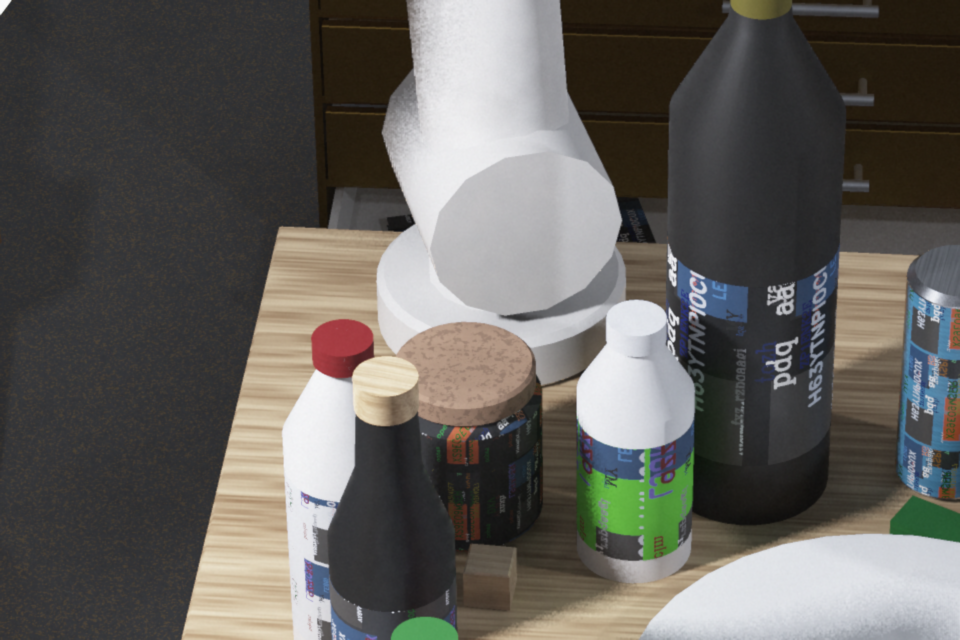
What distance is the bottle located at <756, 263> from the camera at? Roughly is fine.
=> 2.0 m
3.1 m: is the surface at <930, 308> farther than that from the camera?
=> Nope
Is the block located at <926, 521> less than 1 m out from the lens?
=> Nope
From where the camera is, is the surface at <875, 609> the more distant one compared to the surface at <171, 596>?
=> Nope
